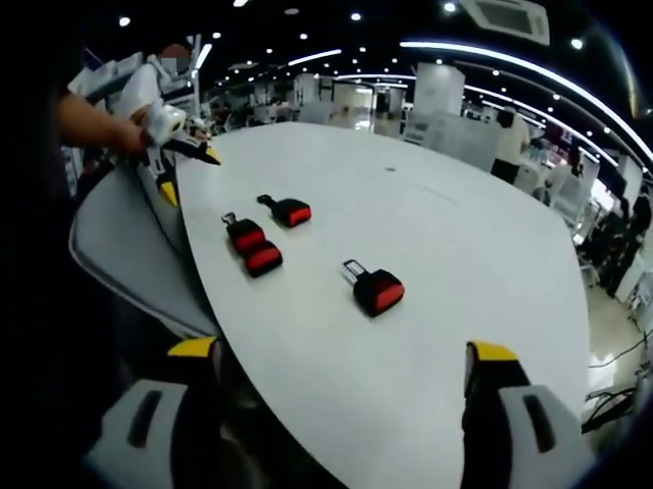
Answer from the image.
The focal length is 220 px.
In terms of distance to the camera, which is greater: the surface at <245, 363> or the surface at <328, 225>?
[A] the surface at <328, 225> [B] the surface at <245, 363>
[A] the surface at <328, 225>
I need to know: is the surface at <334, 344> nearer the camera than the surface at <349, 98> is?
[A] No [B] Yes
[B] Yes
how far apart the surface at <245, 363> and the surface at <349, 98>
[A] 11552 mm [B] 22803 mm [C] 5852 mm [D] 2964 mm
[C] 5852 mm
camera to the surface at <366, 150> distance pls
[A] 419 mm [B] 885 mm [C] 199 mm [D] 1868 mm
[B] 885 mm
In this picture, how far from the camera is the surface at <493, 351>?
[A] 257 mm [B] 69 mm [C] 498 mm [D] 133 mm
[B] 69 mm
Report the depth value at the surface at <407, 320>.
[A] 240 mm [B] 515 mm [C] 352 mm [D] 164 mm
[A] 240 mm
